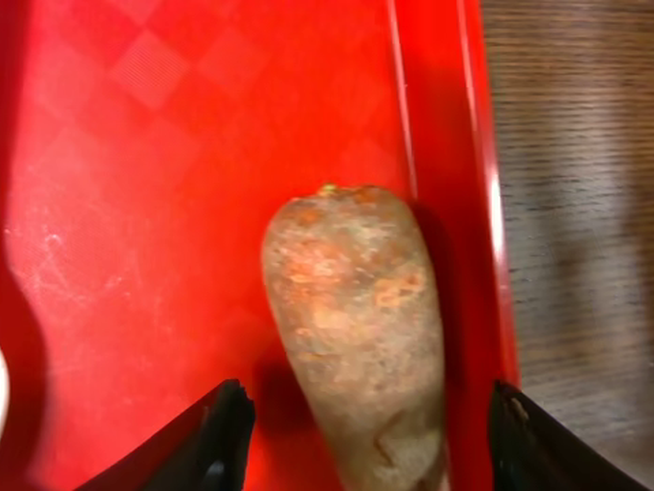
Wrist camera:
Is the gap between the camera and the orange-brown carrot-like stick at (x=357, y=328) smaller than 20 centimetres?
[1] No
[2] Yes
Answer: 2
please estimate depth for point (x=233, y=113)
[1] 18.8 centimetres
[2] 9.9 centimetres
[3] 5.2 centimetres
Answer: 2
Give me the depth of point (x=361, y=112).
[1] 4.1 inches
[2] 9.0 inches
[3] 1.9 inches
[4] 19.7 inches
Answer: 1
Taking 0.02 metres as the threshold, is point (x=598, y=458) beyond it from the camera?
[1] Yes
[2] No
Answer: 1
